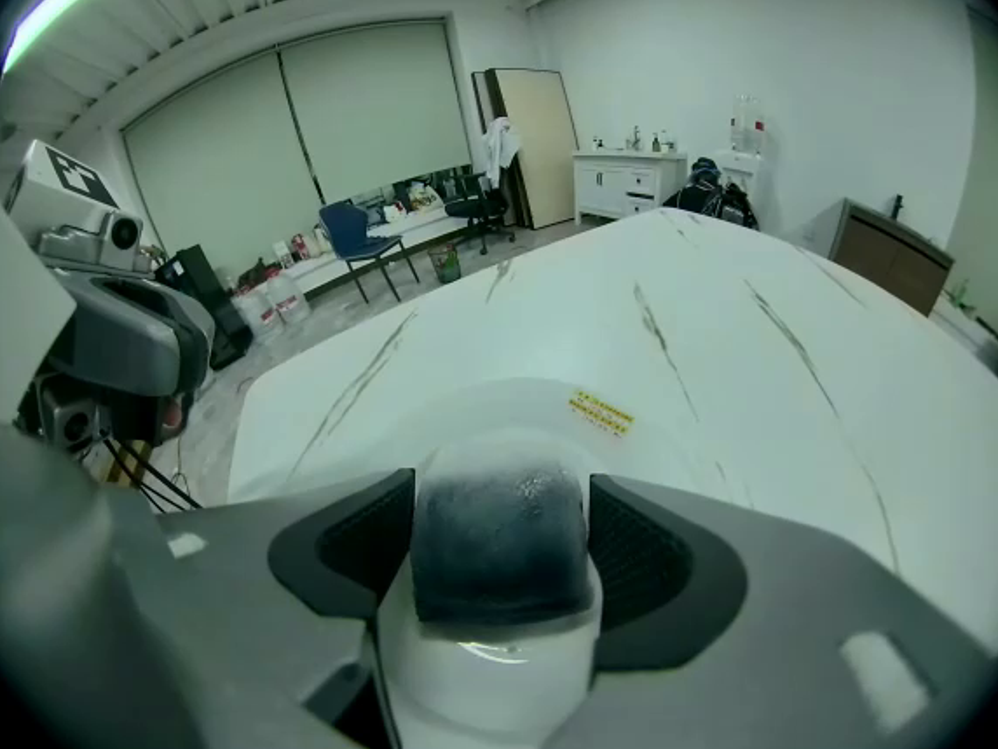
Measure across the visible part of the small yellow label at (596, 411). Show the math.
True size ≈ 3.6 cm
Opposite edges: (572, 398), (629, 429)
Size in pixels = √((629 - 572)² + (429 - 398)²) = 65 px
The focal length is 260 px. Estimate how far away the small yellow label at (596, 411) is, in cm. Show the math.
Depth = focal length · true size / size in pixels = 260 · 3.6 / 65 = 14.4 cm
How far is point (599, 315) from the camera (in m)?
0.207
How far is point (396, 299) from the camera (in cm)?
209.3
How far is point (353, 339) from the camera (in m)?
0.237
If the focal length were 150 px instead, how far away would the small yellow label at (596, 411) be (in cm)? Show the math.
Depth = focal length · true size / size in pixels = 150 · 3.6 / 65 = 8.3 cm
